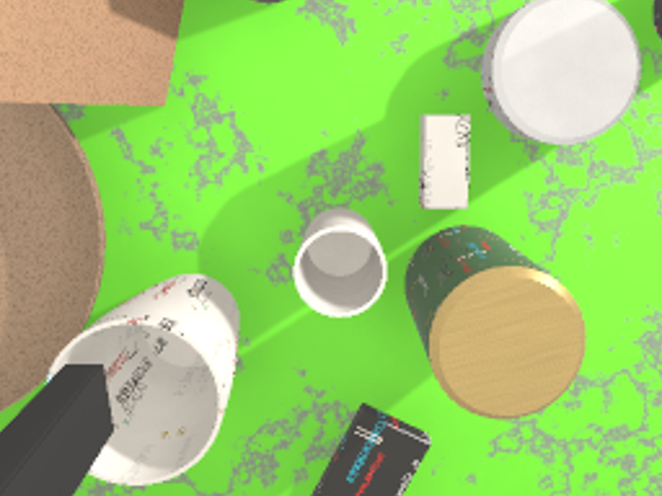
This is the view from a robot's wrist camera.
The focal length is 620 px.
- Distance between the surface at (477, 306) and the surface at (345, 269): 12 cm
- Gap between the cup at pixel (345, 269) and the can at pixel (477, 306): 2 cm
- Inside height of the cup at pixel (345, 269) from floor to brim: 6 cm
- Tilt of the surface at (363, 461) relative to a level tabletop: 0°
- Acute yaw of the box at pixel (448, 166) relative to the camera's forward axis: 2°
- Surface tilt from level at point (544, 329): 0°
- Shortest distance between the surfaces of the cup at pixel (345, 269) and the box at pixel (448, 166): 3 cm
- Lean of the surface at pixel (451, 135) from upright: 90°
